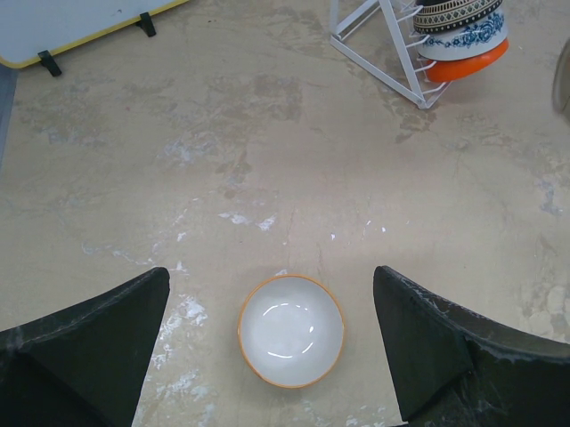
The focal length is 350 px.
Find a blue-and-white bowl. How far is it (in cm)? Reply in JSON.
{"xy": [482, 36], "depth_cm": 45.1}
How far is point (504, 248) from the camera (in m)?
0.479
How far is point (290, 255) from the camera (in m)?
0.436
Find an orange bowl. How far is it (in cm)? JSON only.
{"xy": [446, 70], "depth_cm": 49.6}
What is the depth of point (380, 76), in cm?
54.5
